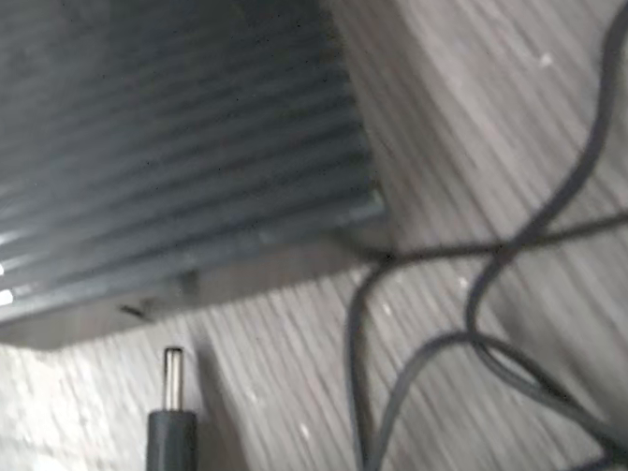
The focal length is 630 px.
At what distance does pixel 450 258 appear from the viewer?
4.29 inches

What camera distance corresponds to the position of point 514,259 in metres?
0.107

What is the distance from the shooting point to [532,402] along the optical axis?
0.341 feet

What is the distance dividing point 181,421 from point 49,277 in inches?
1.12

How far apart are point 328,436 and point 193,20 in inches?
2.58

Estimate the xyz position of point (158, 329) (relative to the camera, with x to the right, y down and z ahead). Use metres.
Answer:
(-0.029, 0.016, 0.111)

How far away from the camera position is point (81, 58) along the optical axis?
0.096m

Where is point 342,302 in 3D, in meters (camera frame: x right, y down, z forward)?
(0.003, 0.010, 0.109)

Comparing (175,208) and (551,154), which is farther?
(551,154)

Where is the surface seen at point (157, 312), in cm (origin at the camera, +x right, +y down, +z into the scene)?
(-2.7, 1.2, 10.4)

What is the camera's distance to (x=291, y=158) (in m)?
0.088

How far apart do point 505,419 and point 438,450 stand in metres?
0.011

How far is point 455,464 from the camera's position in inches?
4.05

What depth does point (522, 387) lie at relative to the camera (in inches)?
4.08

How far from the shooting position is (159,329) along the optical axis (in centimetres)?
11.2

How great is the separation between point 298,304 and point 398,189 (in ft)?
0.082

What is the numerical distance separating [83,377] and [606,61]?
0.103 metres

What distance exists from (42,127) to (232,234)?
36 mm

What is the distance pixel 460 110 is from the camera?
114 mm
